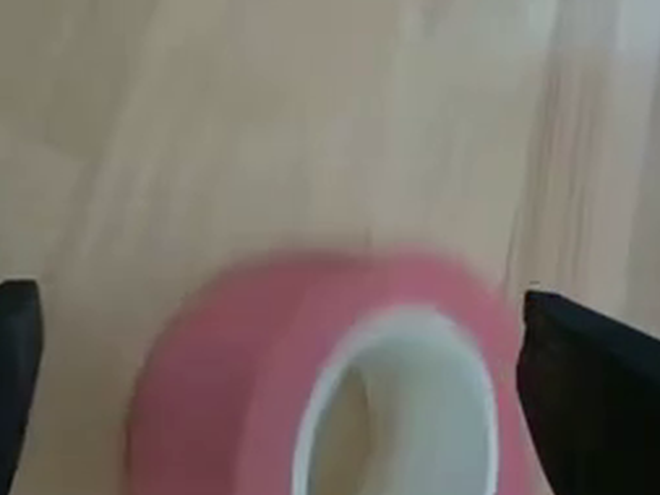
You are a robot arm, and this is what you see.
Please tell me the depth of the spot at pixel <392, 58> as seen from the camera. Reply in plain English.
Measured from the camera, the spot at pixel <392, 58> is 6.1 inches away.
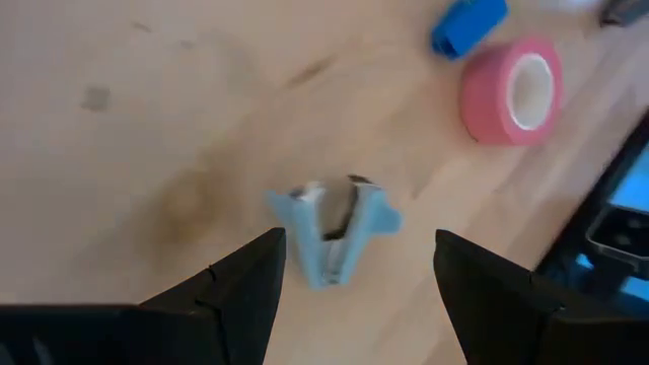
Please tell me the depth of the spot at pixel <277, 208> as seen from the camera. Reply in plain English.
Measured from the camera, the spot at pixel <277, 208> is 5.8 inches away.
